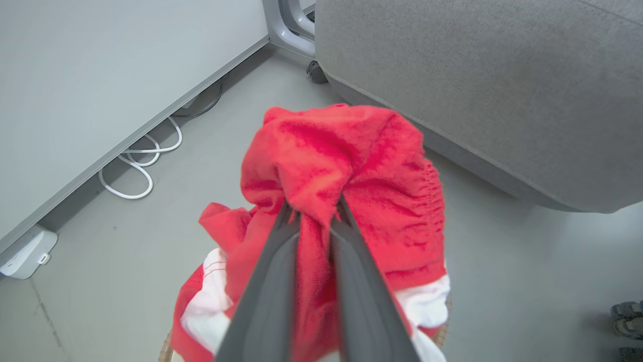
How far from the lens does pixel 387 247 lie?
94mm

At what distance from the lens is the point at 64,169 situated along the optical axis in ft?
1.35

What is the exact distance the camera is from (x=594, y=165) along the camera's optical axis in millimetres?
274

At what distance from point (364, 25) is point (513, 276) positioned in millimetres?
470

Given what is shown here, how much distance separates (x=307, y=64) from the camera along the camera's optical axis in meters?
0.69

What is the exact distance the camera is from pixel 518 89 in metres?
0.28

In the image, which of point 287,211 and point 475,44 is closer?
point 287,211

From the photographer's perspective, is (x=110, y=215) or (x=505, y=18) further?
(x=110, y=215)

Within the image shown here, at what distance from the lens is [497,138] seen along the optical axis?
0.34 m

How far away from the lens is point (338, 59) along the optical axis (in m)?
0.44

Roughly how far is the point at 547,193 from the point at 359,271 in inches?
16.47

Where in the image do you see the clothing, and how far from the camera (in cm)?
[351,175], 9.1 cm

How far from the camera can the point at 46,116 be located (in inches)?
14.02

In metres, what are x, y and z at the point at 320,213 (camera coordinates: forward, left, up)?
(0.076, 0.000, -0.012)

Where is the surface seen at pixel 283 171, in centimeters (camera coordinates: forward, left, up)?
(8.2, 1.2, 0.1)

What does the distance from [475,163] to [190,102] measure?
2.079 ft

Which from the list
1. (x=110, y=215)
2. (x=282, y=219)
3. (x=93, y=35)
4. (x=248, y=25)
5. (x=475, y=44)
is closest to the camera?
(x=282, y=219)

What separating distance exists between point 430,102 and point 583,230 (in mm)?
380
